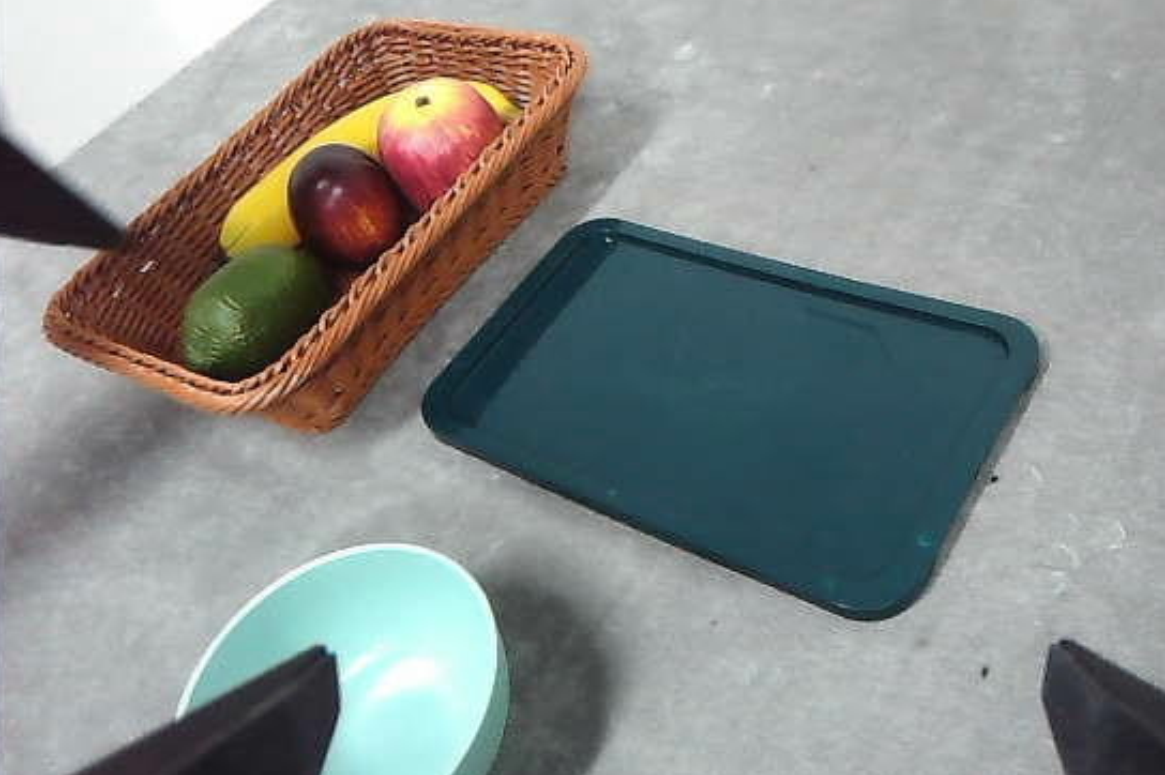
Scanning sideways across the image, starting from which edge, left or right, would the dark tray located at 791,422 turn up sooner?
Right.
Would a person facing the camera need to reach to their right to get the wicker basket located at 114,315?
Yes.
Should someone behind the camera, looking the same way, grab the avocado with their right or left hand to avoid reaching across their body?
Left.
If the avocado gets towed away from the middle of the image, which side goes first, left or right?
Left.
